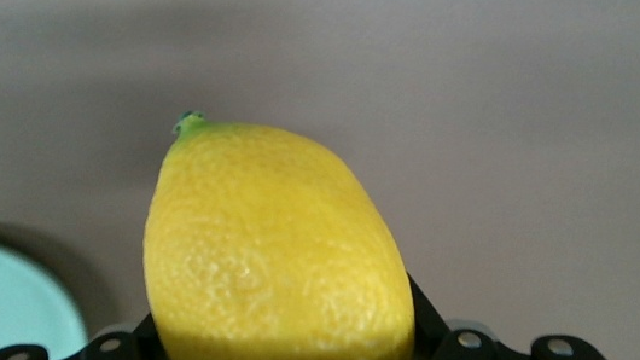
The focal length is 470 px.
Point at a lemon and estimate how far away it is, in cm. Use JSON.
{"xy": [277, 284], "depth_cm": 10.3}
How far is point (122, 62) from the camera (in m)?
0.336
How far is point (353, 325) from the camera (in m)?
0.103
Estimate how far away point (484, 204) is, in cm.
39.4
